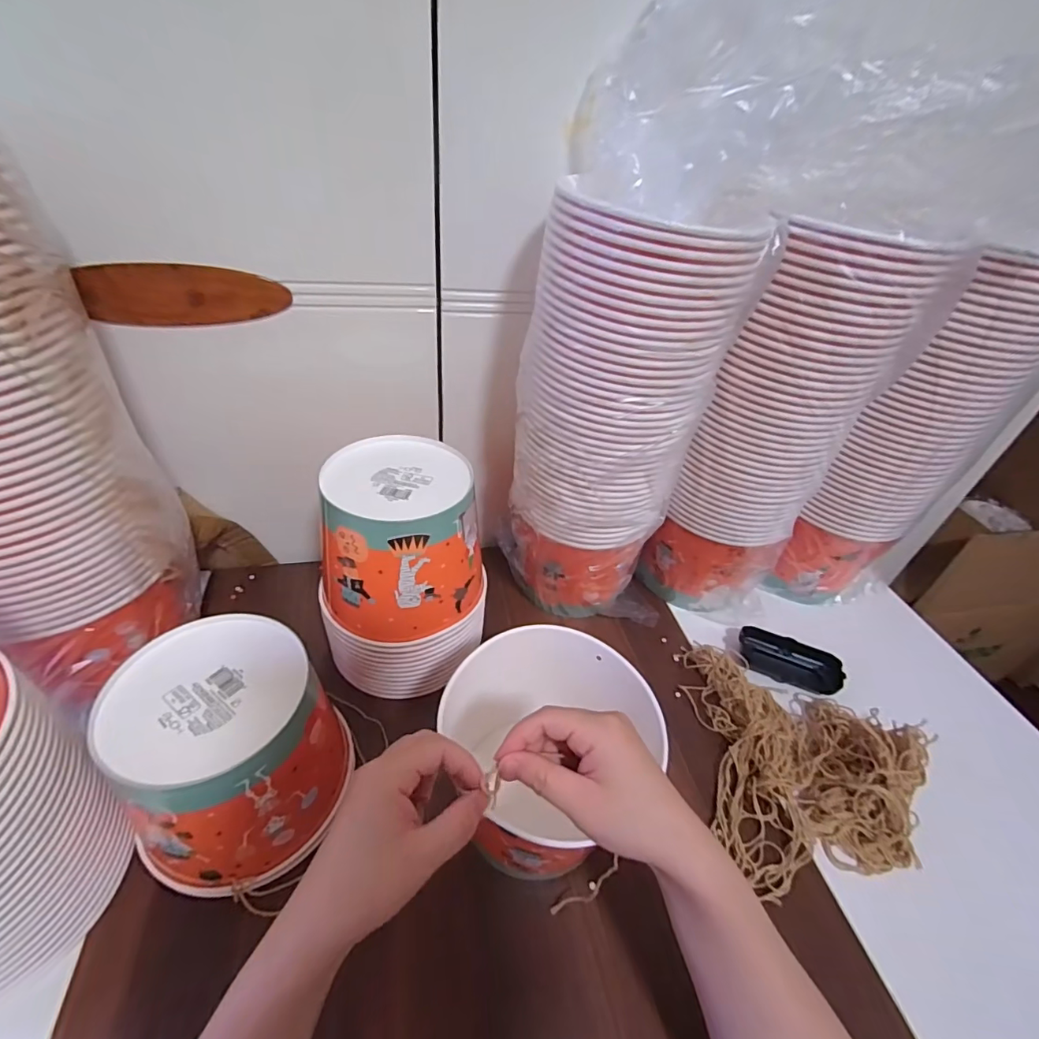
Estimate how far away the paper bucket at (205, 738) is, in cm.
37.4
